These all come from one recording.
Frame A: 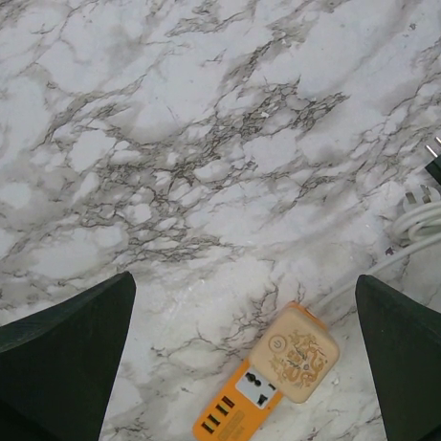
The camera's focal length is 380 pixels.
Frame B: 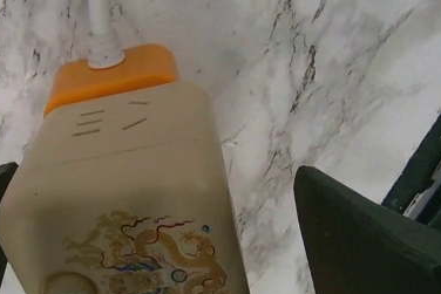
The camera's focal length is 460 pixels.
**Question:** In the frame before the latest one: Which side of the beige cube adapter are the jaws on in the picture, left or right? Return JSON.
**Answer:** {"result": "left"}

